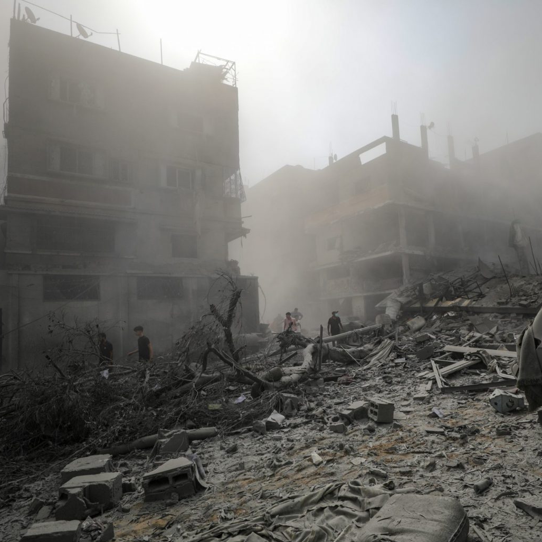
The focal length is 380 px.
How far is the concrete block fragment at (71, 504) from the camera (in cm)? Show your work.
Opposite edges: (55, 509), (88, 509)
True span: about 30.1 cm
Span in the image = 88 - 55 = 33 px
Depth = focal length * true span / span in the image = 380 * 30.1 / 33 = 346.6 cm
